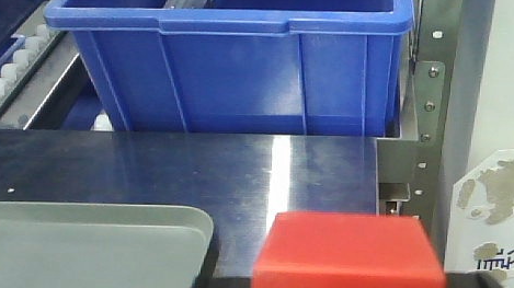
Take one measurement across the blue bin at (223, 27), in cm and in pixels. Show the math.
Physical span: about 33.4 cm
Edges: (58, 27), (409, 27)
Apparent span = 409 - 58 = 351 px
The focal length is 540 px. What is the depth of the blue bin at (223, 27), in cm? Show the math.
Depth = focal length * physical span / apparent span = 540 * 33.4 / 351 = 51.4 cm
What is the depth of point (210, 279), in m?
0.099
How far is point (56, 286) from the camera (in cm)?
41.2
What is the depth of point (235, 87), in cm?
57.6
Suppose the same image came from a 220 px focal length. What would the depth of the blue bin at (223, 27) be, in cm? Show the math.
Depth = focal length * physical span / apparent span = 220 * 33.4 / 351 = 20.9 cm
